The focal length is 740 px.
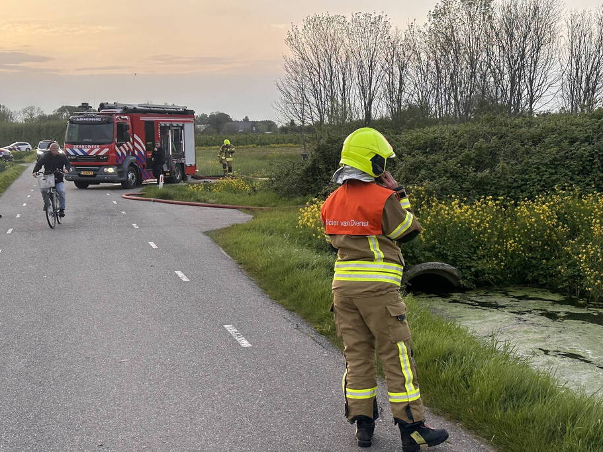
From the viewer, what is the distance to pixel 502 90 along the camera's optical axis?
130 ft

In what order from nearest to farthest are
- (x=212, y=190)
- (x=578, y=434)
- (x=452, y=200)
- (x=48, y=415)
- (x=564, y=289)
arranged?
(x=578, y=434) → (x=48, y=415) → (x=564, y=289) → (x=452, y=200) → (x=212, y=190)

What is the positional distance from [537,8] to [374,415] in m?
38.1

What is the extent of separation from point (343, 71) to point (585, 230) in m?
34.4

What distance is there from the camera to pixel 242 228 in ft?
50.3

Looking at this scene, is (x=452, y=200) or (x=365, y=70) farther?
(x=365, y=70)

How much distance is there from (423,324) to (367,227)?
10.8 feet

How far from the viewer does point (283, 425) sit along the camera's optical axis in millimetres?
5013

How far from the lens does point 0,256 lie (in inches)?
504

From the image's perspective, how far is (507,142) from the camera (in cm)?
1607

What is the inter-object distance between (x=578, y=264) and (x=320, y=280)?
429 centimetres

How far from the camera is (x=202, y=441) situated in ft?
15.6

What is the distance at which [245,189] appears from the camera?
25.5 metres

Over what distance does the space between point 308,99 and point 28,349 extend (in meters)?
39.3

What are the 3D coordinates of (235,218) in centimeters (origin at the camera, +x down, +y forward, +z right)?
(-20, 1871, -165)

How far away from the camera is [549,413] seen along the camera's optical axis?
462 cm

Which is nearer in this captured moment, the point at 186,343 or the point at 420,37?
the point at 186,343

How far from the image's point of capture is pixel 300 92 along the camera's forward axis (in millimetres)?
45345

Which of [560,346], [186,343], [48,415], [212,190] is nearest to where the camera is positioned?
[48,415]

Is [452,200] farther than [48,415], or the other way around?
[452,200]

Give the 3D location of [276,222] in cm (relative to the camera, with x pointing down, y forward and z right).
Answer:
(-8, 1568, -53)

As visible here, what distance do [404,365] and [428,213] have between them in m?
9.21

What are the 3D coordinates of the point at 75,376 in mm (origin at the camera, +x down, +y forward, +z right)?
(1248, 6172, -1880)
